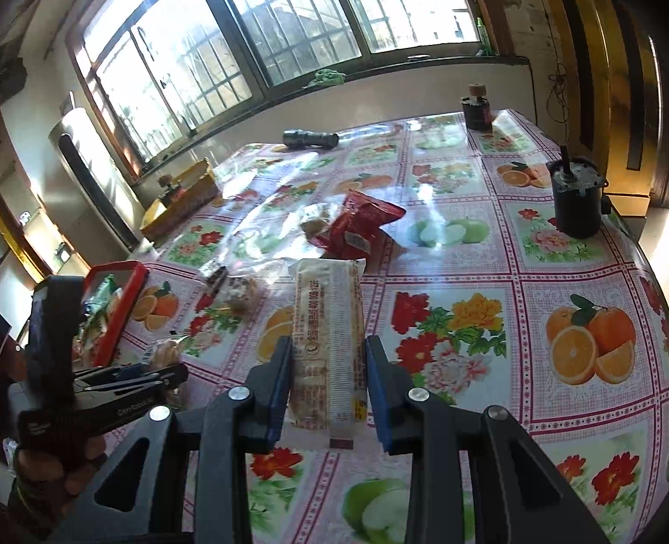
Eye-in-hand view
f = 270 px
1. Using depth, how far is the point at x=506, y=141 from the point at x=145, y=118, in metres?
2.281 m
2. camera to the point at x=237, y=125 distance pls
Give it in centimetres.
125.5 cm
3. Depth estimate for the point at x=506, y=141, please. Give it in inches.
13.7 in
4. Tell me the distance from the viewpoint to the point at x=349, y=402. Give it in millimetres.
94 mm
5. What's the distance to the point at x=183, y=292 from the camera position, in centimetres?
32.7 cm
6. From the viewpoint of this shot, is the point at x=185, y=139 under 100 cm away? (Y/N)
N
